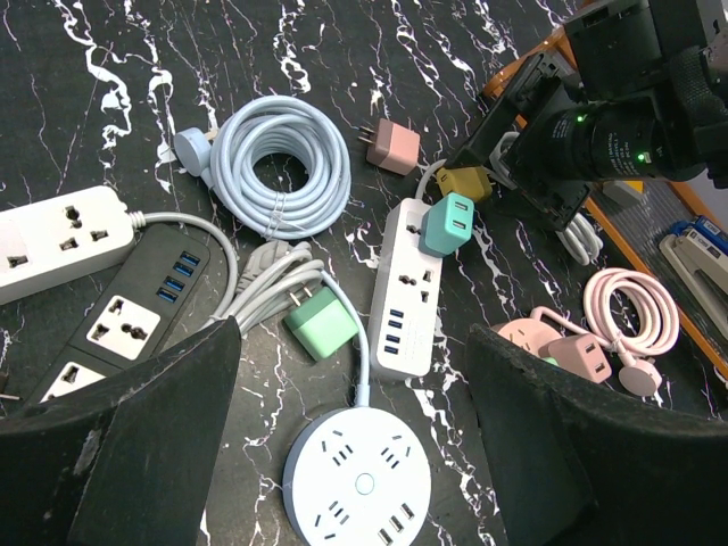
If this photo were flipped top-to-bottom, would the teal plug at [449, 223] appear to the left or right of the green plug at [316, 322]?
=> right
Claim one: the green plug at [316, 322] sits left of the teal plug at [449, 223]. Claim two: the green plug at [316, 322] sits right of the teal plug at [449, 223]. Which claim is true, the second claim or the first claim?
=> the first claim
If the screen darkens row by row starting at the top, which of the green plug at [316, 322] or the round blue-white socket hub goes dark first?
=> the green plug
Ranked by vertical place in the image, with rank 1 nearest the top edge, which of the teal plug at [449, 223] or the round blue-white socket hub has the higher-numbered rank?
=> the round blue-white socket hub
